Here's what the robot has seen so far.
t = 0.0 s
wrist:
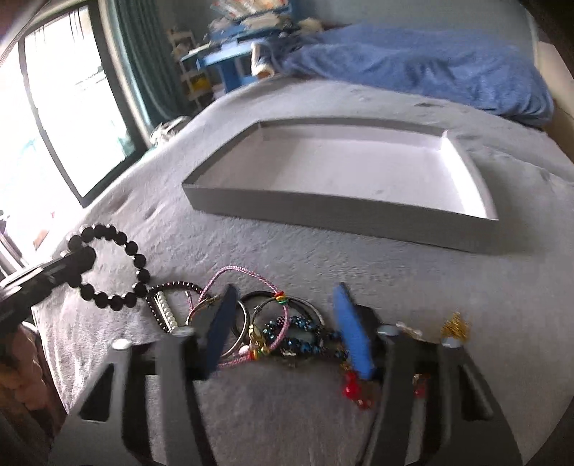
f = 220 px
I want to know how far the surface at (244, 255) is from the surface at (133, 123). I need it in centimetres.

About 214.4 centimetres

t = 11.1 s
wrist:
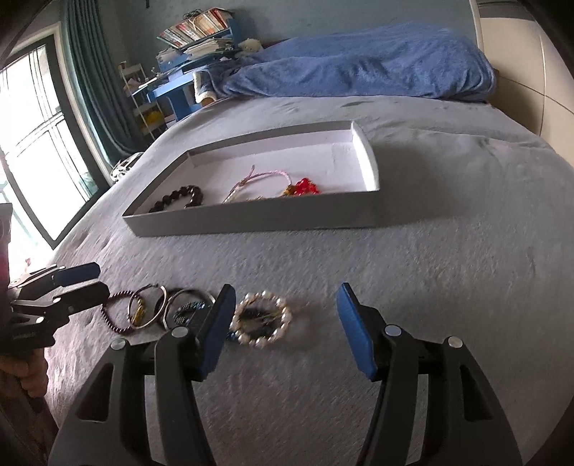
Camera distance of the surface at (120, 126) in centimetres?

About 137.4 centimetres

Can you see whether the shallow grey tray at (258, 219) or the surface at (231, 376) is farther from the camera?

The shallow grey tray at (258, 219)

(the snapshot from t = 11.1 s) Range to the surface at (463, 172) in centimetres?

About 20.7 centimetres

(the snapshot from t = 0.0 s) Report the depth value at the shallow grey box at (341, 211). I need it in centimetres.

About 15.6 centimetres

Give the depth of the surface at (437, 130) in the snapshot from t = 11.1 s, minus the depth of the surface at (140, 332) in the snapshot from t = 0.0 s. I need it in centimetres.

18.0 centimetres

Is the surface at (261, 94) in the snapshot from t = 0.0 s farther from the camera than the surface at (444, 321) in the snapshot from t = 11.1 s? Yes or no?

Yes

